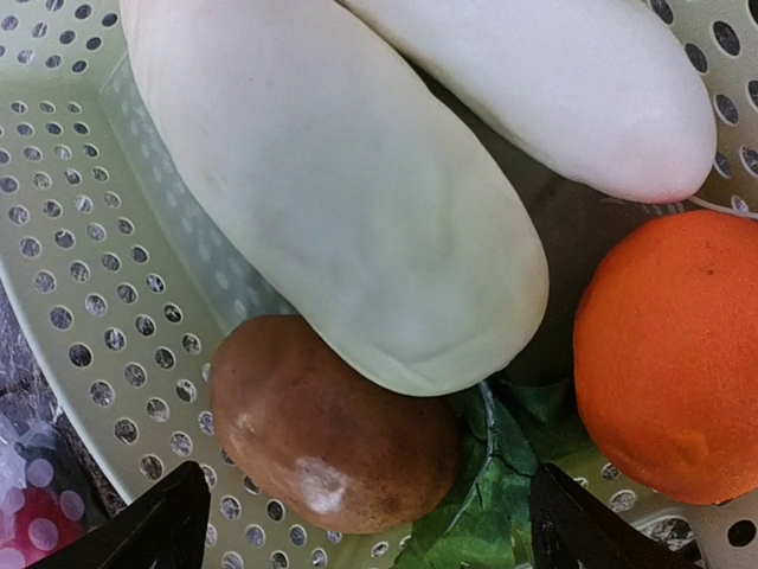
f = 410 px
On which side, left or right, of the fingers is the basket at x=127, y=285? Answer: left
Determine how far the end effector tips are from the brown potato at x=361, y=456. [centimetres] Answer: 1.1
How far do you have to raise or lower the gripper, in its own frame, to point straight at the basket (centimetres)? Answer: 2.5 up
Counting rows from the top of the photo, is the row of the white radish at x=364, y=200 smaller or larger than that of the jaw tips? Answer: smaller
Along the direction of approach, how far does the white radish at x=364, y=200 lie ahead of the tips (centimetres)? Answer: 1.6
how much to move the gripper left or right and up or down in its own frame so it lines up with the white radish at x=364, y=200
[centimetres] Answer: 0.1 left, 6.8 up
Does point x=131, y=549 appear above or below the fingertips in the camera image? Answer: below
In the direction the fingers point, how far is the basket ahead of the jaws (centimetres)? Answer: 6.7
